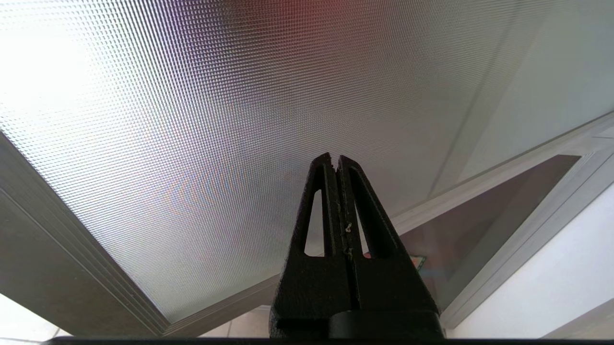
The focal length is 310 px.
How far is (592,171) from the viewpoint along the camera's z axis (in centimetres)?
42.9

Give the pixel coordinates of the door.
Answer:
[230,105]

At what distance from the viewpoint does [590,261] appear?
0.492 m

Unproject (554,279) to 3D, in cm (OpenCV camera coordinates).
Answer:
(45.5, 20.1, 56.3)

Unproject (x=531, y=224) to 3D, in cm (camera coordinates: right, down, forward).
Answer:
(38.8, 9.4, 53.1)

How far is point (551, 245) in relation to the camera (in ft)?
1.840

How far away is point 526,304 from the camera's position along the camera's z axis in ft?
2.097

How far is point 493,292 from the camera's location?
738 mm

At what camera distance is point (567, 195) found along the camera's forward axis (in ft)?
1.549

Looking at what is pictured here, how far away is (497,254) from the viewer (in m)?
0.611

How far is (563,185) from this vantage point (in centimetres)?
45.6
